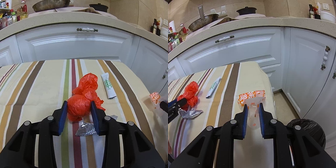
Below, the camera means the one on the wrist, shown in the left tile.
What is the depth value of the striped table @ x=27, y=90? 17.8 centimetres
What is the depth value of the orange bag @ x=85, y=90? 13.1 centimetres
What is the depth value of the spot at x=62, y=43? 38.3 centimetres
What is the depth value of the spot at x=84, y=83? 14.4 centimetres
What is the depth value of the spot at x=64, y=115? 9.2 centimetres
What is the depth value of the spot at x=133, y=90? 20.4 centimetres
